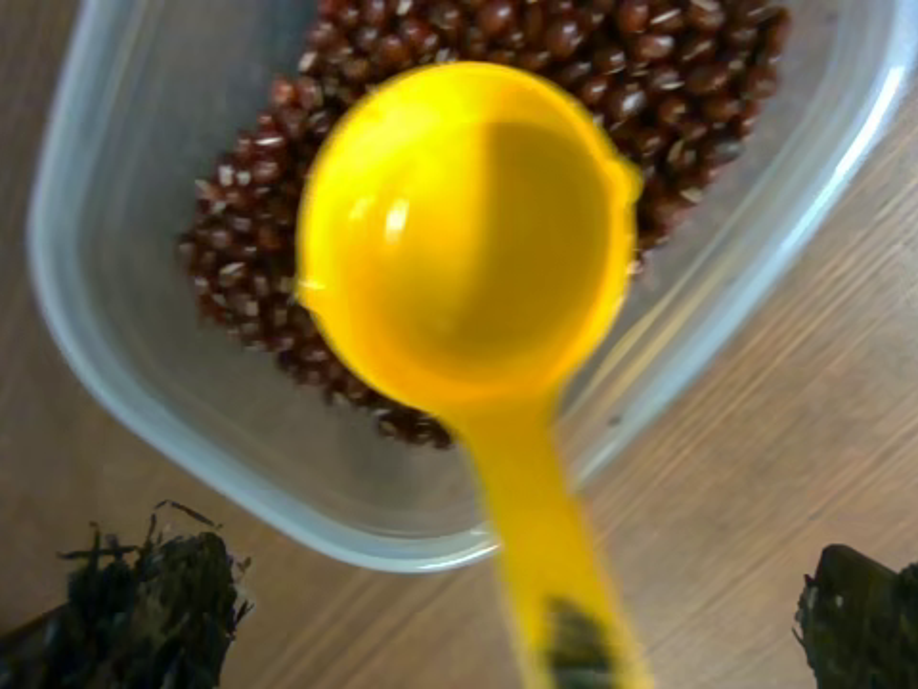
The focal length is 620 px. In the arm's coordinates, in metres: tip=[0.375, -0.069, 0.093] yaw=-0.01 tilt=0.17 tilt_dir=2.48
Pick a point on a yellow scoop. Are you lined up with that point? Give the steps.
Yellow scoop: pixel (465, 217)
Where the gripper would land: (543, 488)
Error right in the picture ≈ -0.019 m
Error up in the picture ≈ 0.048 m
Picture right, in the arm's axes = (cos(yaw), sin(yaw)) = (cos(-0.01), sin(-0.01)) = (1.000, -0.010)
Picture up, in the arm's axes = (-sin(yaw), cos(yaw)) = (0.010, 1.000)
Move = error right * picture right + error up * picture up = -0.019 * (1.000, -0.010) + 0.048 * (0.010, 1.000) = (-0.019, 0.048) m
New position = tip + move = (0.375, -0.069) + (-0.019, 0.048) = (0.356, -0.021) m
Length of the move = sqrt((-0.019)^2 + 0.048^2) = 0.052 m
Lined up (within 0.02 m)? 0.052 >= 0.02, so no
